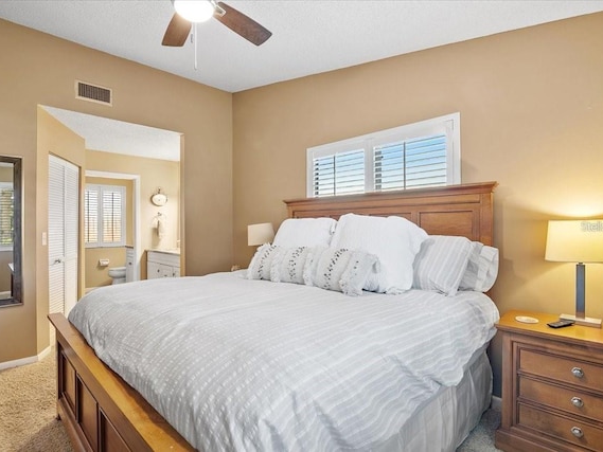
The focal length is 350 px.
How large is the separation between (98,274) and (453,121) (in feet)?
20.1

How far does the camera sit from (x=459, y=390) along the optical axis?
190 centimetres

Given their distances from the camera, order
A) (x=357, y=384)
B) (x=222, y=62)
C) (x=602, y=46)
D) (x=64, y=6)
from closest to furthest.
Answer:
1. (x=357, y=384)
2. (x=602, y=46)
3. (x=64, y=6)
4. (x=222, y=62)

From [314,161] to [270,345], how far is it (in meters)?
2.70

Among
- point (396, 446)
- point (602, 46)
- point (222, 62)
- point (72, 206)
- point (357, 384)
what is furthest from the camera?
point (72, 206)

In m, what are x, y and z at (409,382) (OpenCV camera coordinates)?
(0.42, 0.61, 1.37)

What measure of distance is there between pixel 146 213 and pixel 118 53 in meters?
3.02

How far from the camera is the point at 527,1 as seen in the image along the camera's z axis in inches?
85.7

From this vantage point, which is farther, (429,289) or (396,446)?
(429,289)

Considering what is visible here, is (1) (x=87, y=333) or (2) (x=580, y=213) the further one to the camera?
(2) (x=580, y=213)

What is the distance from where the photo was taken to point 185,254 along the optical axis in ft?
13.1

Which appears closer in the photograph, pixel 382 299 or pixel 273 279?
pixel 382 299

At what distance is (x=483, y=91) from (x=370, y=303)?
6.01 feet

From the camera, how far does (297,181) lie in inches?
148

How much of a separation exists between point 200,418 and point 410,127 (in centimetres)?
263

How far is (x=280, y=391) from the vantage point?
963mm

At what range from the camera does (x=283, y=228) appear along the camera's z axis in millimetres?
3113

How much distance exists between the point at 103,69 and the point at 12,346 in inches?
105

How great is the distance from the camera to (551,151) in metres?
2.28

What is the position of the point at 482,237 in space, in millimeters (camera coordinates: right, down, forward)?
(1239, 79, 2411)

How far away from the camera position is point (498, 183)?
2454mm

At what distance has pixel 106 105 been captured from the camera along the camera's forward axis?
343cm

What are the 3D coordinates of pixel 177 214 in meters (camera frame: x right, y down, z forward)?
(-2.23, -0.21, 6.24)
